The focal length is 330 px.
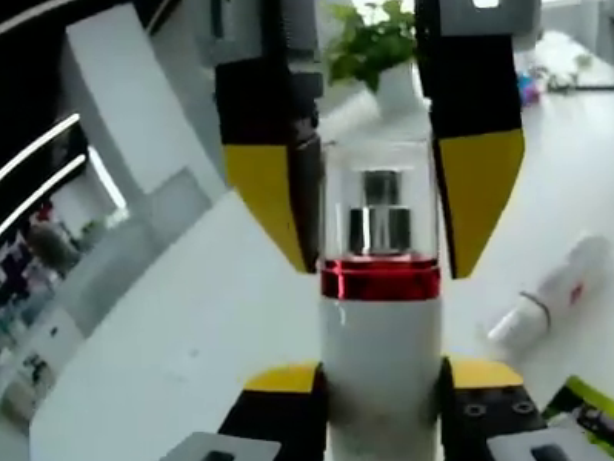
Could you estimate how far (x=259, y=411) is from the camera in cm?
7.7

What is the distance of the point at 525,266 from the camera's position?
8.78 inches

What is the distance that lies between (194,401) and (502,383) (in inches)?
13.09

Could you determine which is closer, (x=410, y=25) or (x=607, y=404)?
(x=607, y=404)

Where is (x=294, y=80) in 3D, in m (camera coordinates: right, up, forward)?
(-0.004, 0.039, 0.079)

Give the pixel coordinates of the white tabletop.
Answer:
(199,303)

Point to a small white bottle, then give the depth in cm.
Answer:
[553, 291], 16.1 cm

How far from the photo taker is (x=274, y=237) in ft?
0.339

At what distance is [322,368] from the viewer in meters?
0.101

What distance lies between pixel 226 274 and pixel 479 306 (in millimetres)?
416

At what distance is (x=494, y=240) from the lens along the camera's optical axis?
269 mm

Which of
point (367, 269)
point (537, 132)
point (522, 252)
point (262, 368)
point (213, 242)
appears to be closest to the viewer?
point (367, 269)

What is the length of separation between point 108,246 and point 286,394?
118.2 centimetres

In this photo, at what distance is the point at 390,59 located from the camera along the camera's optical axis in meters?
0.753

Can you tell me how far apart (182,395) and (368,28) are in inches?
35.94

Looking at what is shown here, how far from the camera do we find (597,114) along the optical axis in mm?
320

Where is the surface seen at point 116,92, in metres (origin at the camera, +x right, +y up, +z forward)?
(-1.530, 1.011, 2.053)

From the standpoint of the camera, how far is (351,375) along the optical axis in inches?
3.67

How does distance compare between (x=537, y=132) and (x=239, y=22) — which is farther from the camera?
(x=537, y=132)
